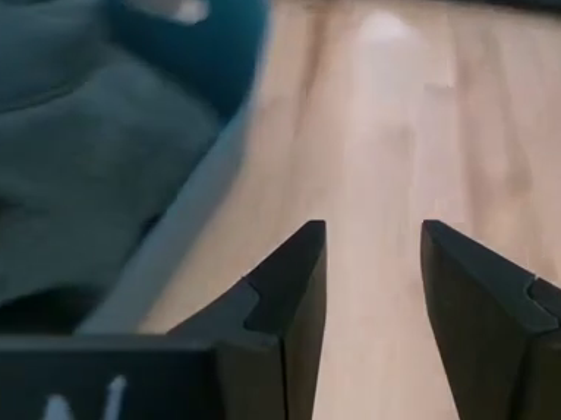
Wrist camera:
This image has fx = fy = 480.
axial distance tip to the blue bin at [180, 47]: 0.237 m
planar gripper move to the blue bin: left by 0.116 m and up by 0.018 m
